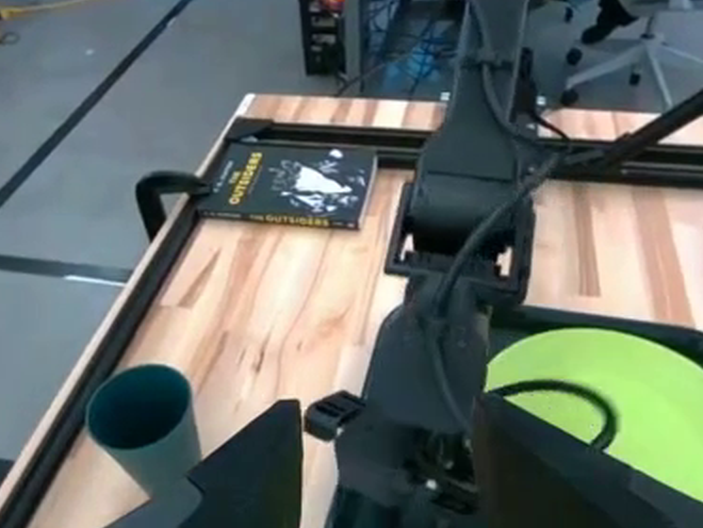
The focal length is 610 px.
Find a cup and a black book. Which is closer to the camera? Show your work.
Cup: at (140, 406), depth: about 50.9 cm
Black book: at (281, 185), depth: about 80.4 cm
Comparison: 50.9 < 80.4
Closer to the camera: cup
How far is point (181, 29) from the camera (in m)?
3.331
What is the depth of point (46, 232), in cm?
217.8
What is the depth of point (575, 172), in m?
0.796
